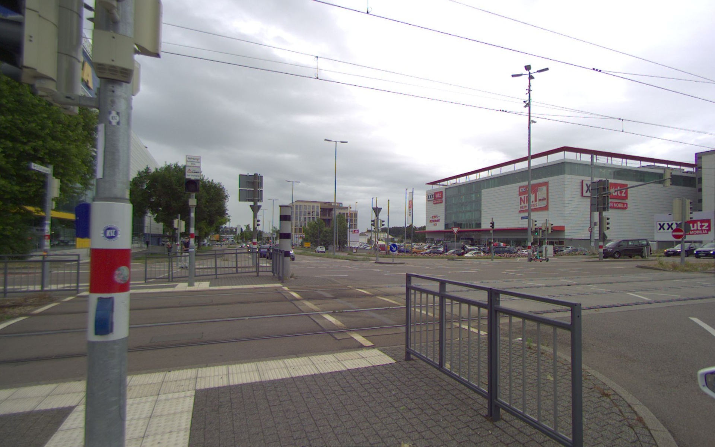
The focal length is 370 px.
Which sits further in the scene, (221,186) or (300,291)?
(221,186)

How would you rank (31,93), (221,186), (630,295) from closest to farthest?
(31,93) → (630,295) → (221,186)

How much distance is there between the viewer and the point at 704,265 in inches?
709

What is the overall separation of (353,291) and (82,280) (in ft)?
31.9

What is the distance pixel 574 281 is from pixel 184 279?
40.6 feet

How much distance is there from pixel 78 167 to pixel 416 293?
2774 centimetres

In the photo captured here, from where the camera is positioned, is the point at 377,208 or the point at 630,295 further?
the point at 377,208

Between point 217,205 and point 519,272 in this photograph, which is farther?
point 217,205

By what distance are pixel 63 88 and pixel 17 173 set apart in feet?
114

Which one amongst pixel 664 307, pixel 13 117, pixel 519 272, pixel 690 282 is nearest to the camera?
pixel 664 307

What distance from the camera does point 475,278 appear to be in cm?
1220

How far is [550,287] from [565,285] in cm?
66

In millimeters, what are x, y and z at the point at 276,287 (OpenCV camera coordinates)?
(-2296, 1605, 10086)

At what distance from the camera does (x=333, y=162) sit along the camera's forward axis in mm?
39750

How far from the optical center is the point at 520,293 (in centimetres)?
918

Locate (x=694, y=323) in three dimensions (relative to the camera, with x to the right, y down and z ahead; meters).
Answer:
(5.52, 1.54, 6.05)

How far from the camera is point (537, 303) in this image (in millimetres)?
7724

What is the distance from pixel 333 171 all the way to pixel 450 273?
1080 inches

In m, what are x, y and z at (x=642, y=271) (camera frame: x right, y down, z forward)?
(11.17, 1.72, 14.52)

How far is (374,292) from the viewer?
30.4 ft

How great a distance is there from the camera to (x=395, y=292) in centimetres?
929

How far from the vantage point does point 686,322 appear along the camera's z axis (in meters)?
6.18

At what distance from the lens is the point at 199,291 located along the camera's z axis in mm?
9375
